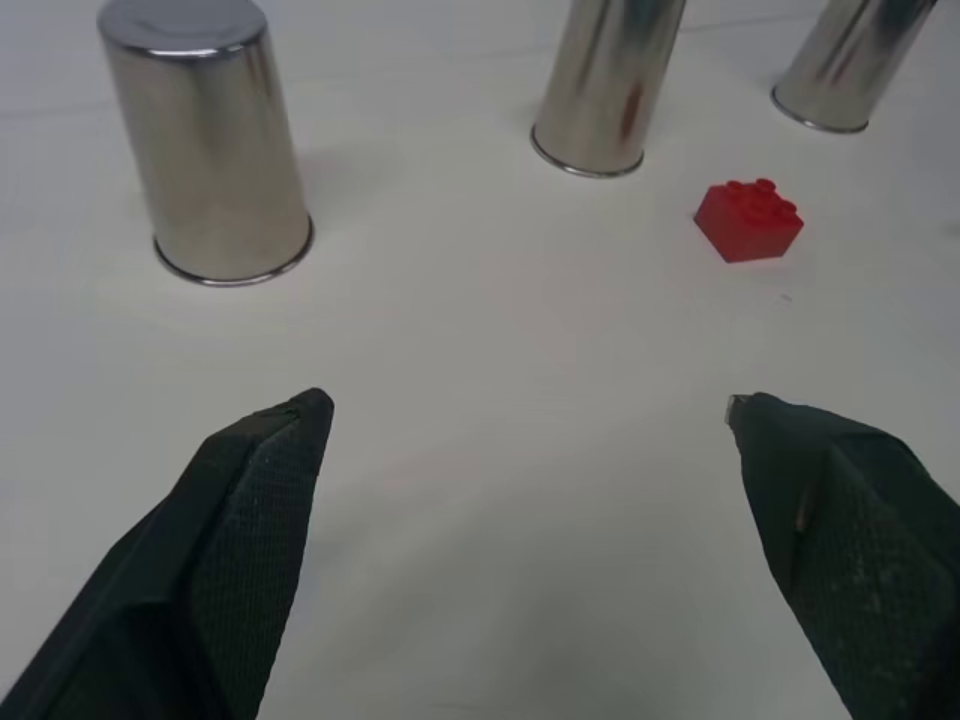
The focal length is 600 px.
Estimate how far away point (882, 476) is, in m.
0.066
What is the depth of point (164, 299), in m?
0.211
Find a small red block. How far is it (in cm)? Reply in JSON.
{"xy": [750, 221], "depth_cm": 25.0}
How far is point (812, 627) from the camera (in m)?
0.076
